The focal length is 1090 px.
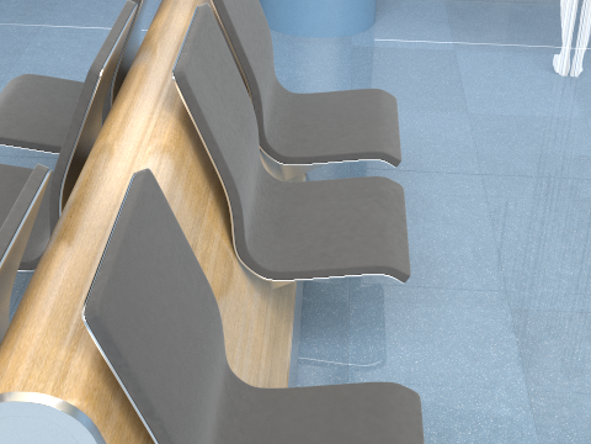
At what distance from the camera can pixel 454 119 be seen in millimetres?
4519

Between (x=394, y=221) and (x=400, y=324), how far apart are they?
16.4 inches

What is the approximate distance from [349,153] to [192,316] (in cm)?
135

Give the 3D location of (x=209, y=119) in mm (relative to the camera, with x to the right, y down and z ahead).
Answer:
(-197, -236, 2570)

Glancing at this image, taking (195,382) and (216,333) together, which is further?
(216,333)

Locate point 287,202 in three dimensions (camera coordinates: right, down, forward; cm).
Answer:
(-2, -5, 304)

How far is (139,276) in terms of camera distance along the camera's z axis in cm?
184

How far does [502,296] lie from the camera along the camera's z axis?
3341 mm

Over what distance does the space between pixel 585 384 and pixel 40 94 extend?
1.94 meters

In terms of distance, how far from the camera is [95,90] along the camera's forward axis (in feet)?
8.25

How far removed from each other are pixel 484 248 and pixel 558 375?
2.30ft

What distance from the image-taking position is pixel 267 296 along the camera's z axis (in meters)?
2.92

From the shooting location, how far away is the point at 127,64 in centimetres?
344

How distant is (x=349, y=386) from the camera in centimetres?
228

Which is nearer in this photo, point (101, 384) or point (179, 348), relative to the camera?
point (101, 384)

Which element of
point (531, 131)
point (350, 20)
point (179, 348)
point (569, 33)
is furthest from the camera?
point (350, 20)

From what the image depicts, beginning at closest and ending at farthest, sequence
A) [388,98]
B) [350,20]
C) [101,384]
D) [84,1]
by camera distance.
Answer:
[101,384], [388,98], [350,20], [84,1]

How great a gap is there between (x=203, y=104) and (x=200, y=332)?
0.70 metres

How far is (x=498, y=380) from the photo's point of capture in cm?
297

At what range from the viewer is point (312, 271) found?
8.92 feet

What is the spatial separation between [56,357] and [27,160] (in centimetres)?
249

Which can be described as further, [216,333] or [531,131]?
[531,131]

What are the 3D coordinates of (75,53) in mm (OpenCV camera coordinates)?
(-987, -752, 5057)
